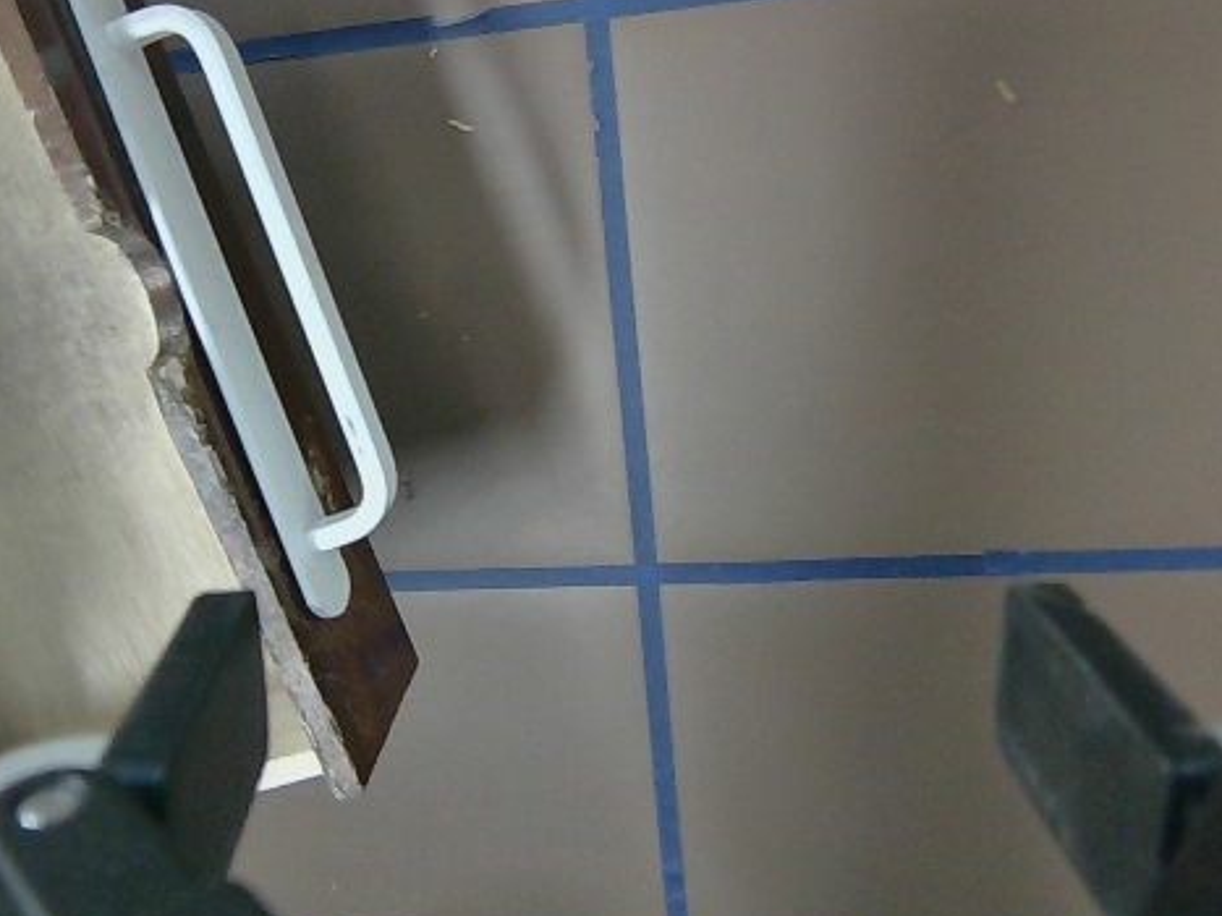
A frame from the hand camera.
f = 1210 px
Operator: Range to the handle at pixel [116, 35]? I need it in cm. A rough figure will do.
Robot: Roughly 34 cm from the viewpoint.
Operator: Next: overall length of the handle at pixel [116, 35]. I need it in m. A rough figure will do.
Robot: About 0.16 m.
